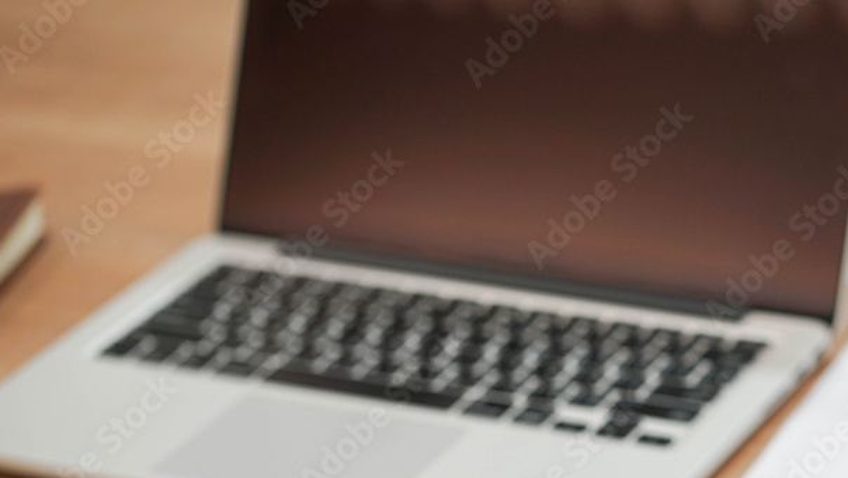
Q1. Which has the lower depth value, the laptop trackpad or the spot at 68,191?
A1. the laptop trackpad

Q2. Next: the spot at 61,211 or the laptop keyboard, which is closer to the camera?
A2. the laptop keyboard

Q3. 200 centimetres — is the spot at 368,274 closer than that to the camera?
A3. yes

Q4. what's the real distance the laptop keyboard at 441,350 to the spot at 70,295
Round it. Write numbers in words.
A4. twenty-two centimetres

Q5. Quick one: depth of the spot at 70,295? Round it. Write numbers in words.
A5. one hundred five centimetres

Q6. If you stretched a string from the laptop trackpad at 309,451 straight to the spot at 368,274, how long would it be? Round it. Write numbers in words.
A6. fifteen centimetres

